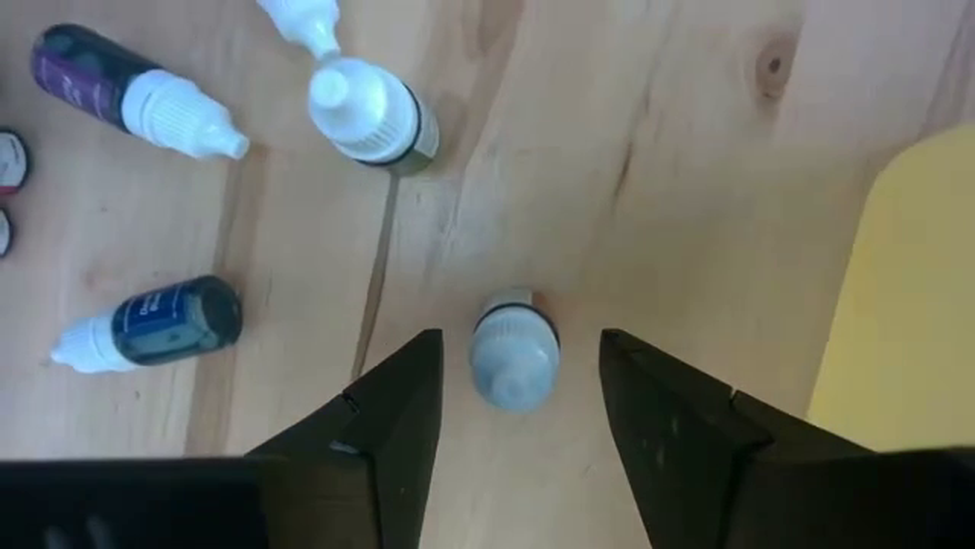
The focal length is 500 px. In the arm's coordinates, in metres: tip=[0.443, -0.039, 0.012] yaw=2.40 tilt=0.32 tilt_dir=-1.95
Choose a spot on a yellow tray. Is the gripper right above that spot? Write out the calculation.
Yellow tray: at (911, 305)
Where the gripper would land: (531, 355)
Error right in the picture: about 0.091 m
Error up in the picture: about 0.010 m
Picture right, in the arm's axes = (cos(yaw), sin(yaw)) = (cos(2.40), sin(2.40)) = (-0.737, 0.675)
Picture up, in the arm's axes = (-sin(yaw), cos(yaw)) = (-0.675, -0.737)
Move = error right * picture right + error up * picture up = 0.091 * (-0.737, 0.675) + 0.010 * (-0.675, -0.737) = (-0.074, 0.054) m
Goal = tip + move = (0.443, -0.039) + (-0.074, 0.054) = (0.369, 0.015) m
Length of the move = sqrt((-0.074)^2 + 0.054^2) = 0.092 m
Lined up (within 0.02 m)? 0.092 >= 0.02, so no
